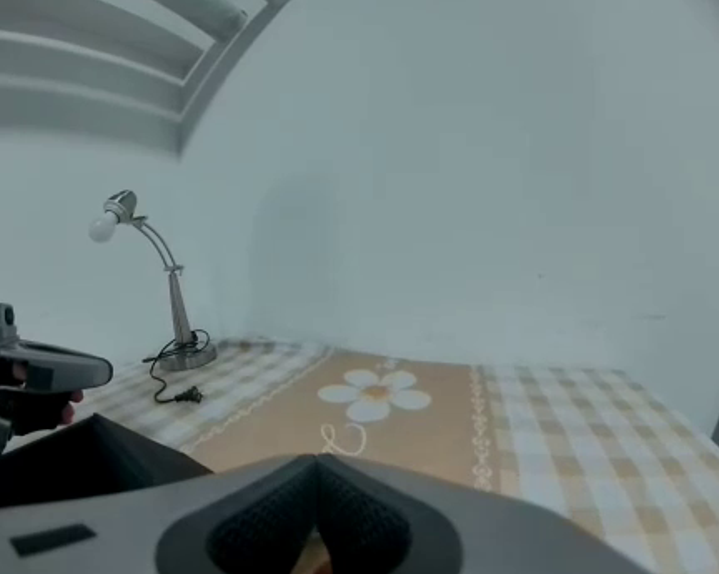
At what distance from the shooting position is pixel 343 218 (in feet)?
1.871

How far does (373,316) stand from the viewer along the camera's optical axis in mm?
561

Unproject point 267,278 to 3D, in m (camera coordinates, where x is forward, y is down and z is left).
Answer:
(0.654, -0.028, 0.250)

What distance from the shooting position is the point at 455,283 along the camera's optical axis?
0.502 m

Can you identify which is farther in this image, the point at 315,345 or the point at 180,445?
the point at 315,345

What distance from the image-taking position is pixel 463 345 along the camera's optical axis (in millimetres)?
498

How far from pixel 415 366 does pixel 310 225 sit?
1.317 ft

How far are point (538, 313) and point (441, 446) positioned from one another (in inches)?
13.92

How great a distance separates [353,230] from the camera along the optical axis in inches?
22.24

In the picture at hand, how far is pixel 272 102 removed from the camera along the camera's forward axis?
615 mm

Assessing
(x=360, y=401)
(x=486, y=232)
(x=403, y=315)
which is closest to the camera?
(x=360, y=401)

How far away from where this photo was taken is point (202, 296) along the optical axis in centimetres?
75.6

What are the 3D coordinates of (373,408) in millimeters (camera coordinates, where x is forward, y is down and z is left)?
(328, 170, -24)

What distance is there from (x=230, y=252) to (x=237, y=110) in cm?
45.2

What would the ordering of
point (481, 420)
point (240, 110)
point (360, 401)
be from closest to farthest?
1. point (481, 420)
2. point (360, 401)
3. point (240, 110)

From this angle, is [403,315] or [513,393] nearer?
[513,393]

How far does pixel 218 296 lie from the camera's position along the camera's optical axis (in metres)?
0.725

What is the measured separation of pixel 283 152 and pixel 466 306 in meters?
0.575

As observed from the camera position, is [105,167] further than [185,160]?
No

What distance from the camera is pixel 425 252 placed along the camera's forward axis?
517mm

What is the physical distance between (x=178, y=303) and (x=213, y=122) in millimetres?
628

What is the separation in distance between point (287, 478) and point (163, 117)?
46.50 inches

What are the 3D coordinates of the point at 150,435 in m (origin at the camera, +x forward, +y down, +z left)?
(0.226, 0.195, 0.280)
